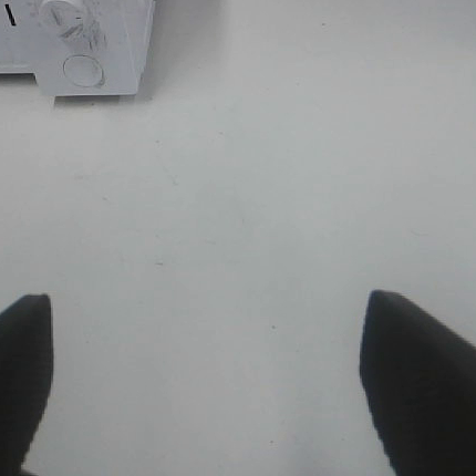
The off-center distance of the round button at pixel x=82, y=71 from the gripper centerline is 104 millimeters left.
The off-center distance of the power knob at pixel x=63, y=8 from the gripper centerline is 104 millimeters left.
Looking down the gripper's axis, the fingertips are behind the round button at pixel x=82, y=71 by 405 millimeters.
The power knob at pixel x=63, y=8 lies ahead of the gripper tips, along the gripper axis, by 356 millimeters.
